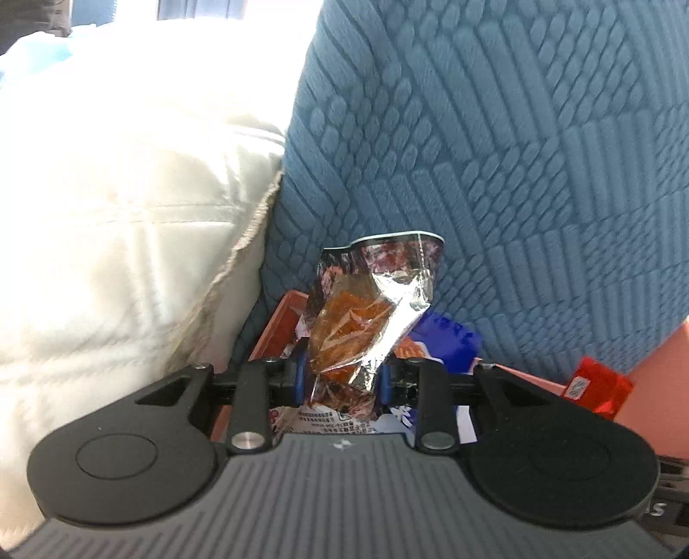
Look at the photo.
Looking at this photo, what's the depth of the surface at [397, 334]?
~0.123 metres
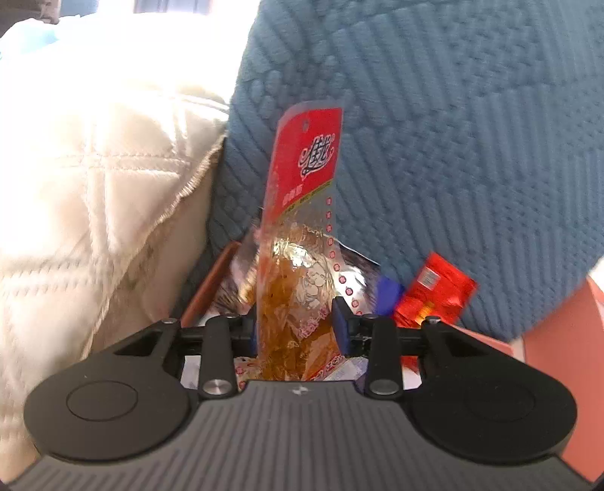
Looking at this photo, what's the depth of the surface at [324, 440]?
~0.044 metres
